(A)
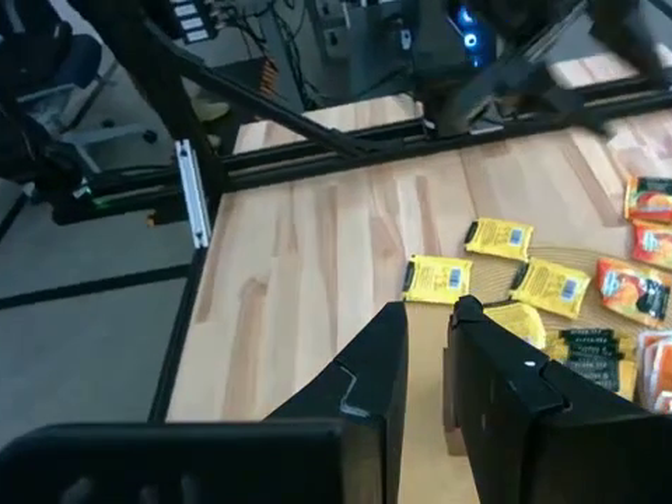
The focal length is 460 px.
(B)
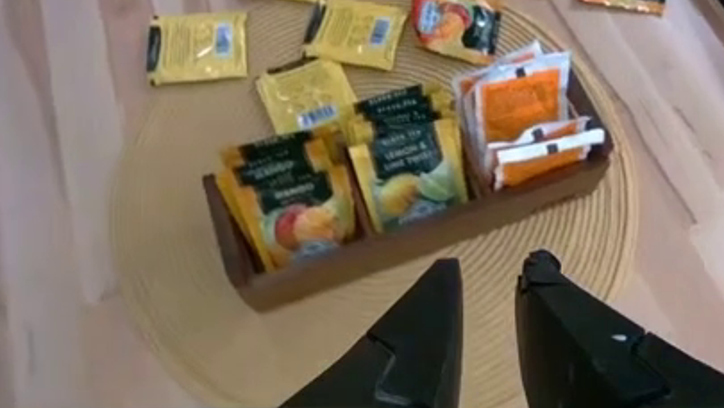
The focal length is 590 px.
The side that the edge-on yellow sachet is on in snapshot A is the right.
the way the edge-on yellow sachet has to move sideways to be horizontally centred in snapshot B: right.
